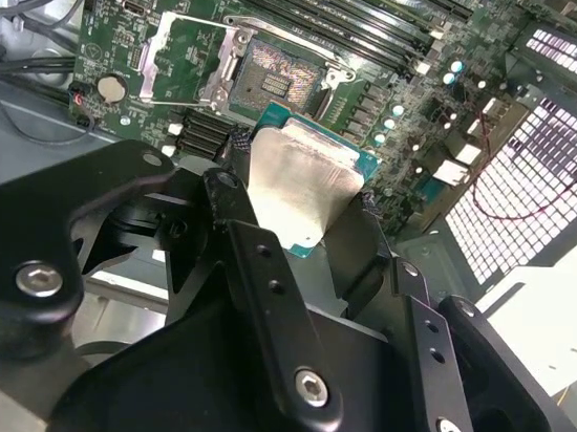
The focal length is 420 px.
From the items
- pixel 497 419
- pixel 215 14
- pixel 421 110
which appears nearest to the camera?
pixel 497 419

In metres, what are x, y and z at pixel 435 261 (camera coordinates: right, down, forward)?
(0.109, 0.034, 0.314)

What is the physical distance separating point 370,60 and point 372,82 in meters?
0.018

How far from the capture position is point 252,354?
0.221ft

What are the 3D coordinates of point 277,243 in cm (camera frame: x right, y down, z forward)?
(-0.2, 0.6, 9.2)

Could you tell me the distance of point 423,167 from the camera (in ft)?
1.132

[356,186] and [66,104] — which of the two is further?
[66,104]

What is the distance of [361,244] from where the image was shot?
13.6 centimetres

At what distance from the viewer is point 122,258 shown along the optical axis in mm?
106

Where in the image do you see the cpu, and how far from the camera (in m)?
[292,196], 0.147 m

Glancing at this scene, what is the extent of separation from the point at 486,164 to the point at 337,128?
11.4cm

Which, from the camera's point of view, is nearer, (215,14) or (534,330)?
(215,14)

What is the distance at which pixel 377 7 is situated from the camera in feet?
0.910

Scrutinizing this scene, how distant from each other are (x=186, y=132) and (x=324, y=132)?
0.684 ft

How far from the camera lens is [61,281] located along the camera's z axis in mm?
61

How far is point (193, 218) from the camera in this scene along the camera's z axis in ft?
0.355

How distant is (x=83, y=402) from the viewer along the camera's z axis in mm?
54
